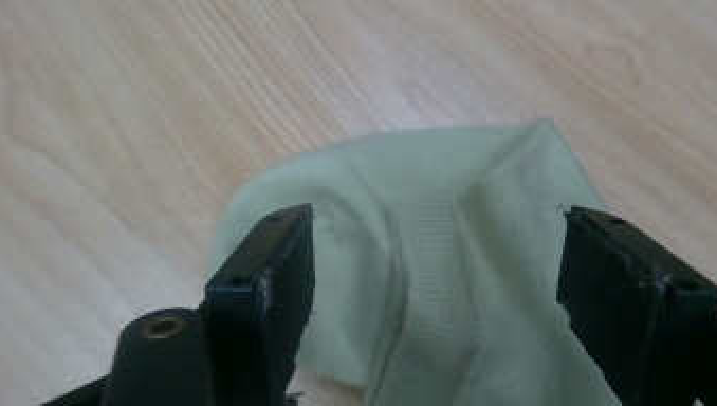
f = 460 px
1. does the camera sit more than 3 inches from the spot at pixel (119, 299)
yep
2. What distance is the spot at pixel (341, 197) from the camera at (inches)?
about 4.9 inches
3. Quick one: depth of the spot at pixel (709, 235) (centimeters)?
about 12.1 centimeters
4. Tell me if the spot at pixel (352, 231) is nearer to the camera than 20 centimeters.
yep
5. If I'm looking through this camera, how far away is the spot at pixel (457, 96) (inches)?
about 5.7 inches
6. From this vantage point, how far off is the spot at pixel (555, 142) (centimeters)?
about 12.8 centimeters
